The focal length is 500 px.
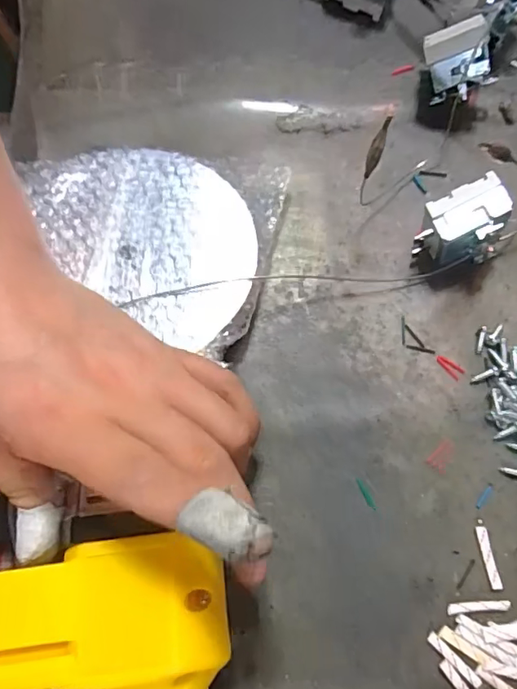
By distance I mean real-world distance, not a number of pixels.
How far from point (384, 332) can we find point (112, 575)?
0.164 metres

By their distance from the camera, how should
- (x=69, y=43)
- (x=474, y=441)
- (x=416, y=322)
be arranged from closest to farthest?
(x=474, y=441) → (x=416, y=322) → (x=69, y=43)

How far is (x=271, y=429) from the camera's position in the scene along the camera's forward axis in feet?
0.775

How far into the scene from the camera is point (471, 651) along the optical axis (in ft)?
0.636

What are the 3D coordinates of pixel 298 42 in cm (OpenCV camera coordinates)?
(2.5, -16.6, 31.3)

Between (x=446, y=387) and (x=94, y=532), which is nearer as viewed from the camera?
(x=94, y=532)

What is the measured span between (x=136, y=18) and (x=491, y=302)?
0.832 feet

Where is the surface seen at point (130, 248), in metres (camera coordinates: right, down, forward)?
(-0.057, -0.042, 0.251)

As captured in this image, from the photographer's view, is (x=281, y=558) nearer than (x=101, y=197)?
Yes

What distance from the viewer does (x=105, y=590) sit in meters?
0.172

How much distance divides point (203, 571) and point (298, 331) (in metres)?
0.124

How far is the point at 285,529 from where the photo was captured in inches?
8.69

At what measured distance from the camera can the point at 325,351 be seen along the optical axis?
9.79 inches

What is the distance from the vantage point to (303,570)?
0.704 feet

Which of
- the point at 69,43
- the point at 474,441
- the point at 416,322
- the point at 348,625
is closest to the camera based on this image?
the point at 348,625

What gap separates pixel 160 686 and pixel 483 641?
0.137m

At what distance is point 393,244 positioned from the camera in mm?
267

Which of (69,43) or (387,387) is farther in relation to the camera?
(69,43)

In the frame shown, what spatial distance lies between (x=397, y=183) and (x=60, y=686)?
27.2 cm

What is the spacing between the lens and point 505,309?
0.823 feet

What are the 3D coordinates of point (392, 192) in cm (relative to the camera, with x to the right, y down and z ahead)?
(7.3, -7.9, 27.8)

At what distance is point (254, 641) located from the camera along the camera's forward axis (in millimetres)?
205

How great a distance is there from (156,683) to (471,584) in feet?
0.457
